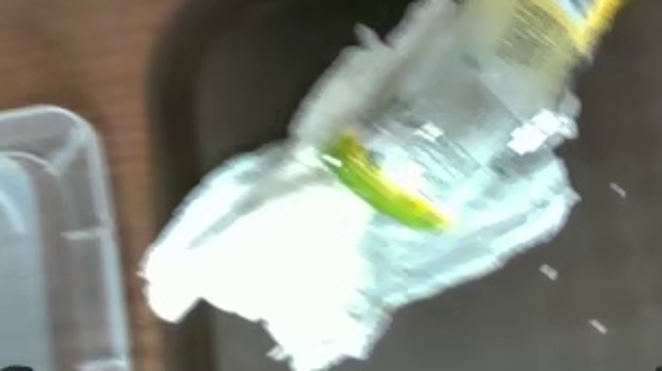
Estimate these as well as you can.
Q1. How far into the scene is point <87, 213>, counting from the camera, in cm? No need to be exact. Don't use digits.
A1. Twenty-five centimetres

Q2. How distant is point <87, 213> from point <304, 172>, in cm? No need to be exact. Don't use digits.
A2. Nine centimetres

Q3. Where along the depth axis is point <448, 276>, counting from the camera, in cm? No need to be exact. Don't use digits.
A3. Twenty-four centimetres

